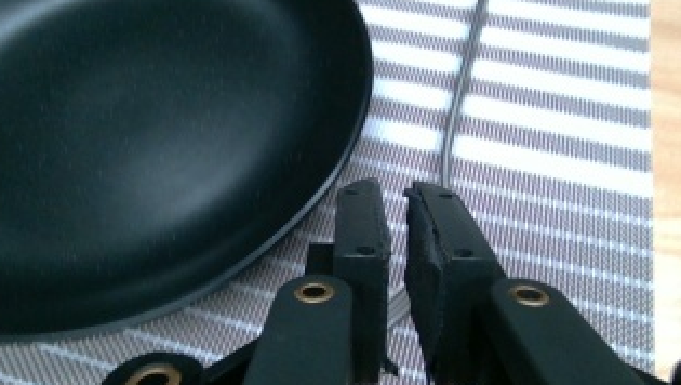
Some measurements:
**What distance separates the slim silver metal fork at x=459, y=85 from the grey-and-white striped woven placemat at x=548, y=109 in mm?**
40

**I need the actual distance from point x=660, y=316 to point x=621, y=260, not the on-screen one. Use mm.**
22

**Calculate the distance from point x=61, y=314 to point x=305, y=293. Use mm.**
109

**Estimate depth: the grey-and-white striped woven placemat at x=548, y=109. Use mm.**
203

**How long would a straight line from point x=519, y=312 to point x=532, y=156 be in mm?**
139

**For this image, determine the depth of the slim silver metal fork at x=459, y=85. Use mm.**
208

**which of point x=621, y=260 and point x=519, y=312 does the camera see from farther away**
point x=621, y=260

